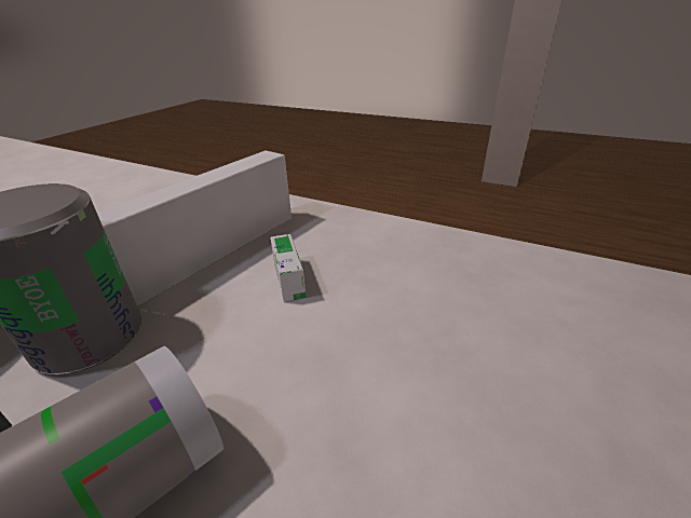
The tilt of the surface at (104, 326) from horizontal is 90°.
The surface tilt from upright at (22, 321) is 0°.
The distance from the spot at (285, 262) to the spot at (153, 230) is 11 cm.
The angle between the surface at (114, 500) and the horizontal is 77°.
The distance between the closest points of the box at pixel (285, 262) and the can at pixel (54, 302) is 11 cm.
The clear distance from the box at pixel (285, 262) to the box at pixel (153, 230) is 5 cm.
